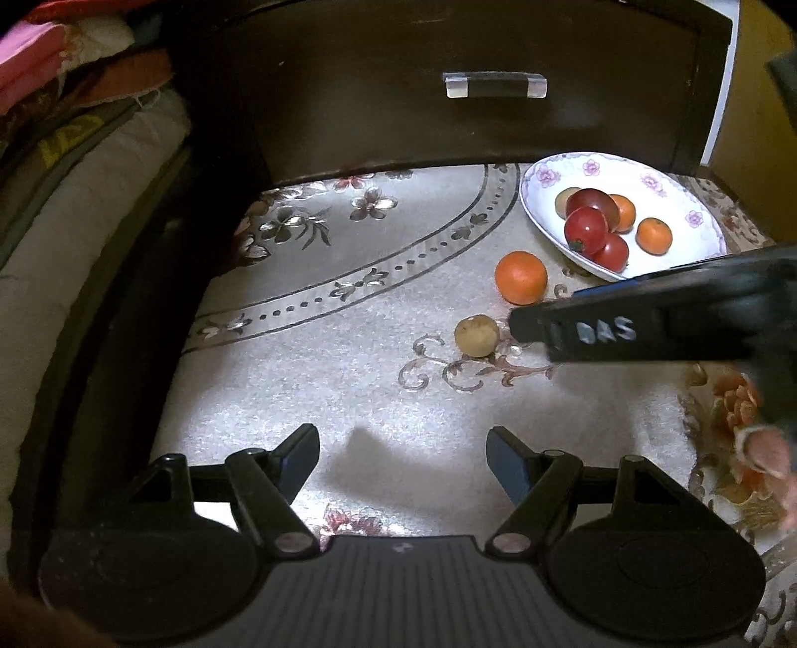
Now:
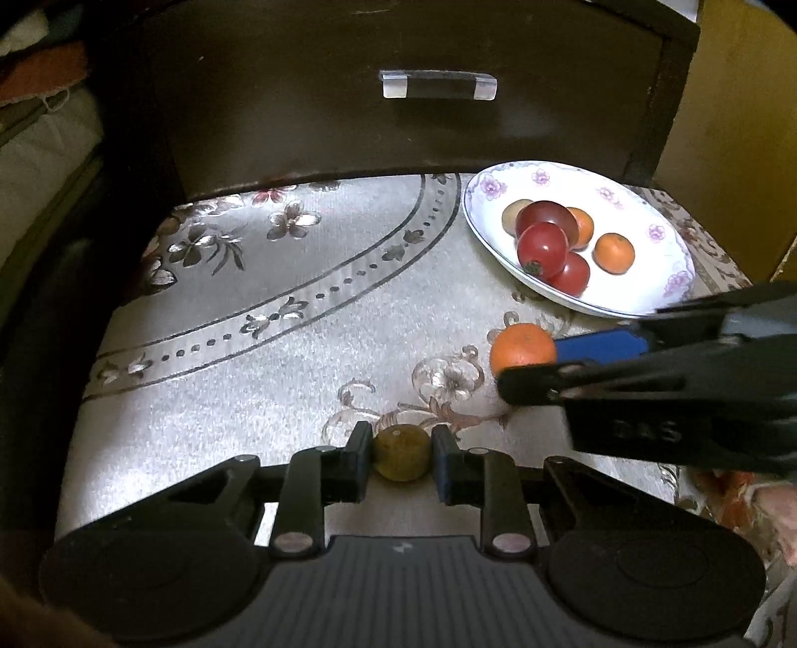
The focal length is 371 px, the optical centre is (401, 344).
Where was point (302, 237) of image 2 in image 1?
[381, 218]
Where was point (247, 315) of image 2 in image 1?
[335, 283]
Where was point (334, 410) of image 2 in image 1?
[410, 358]
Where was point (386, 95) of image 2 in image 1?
[450, 95]
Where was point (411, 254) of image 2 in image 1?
[477, 234]
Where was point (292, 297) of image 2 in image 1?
[374, 268]
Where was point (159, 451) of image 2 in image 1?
[257, 391]
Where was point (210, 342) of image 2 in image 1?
[303, 304]
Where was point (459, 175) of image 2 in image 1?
[518, 165]
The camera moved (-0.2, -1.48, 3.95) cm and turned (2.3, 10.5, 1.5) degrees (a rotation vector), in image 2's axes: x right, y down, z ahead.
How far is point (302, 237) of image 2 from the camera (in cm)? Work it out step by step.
In image 1: (381, 218)
Lens distortion: small
With the camera's turn undone = (381, 218) rotated by (-2.3, -10.5, -1.5) degrees = (309, 233)
Shift in x = 309 − 302 = 7 px, too small to triangulate
Depth ≈ 25.5 cm
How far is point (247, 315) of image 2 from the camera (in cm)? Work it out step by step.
In image 1: (335, 283)
Lens distortion: too large to triangulate
Depth ≈ 21.0 cm
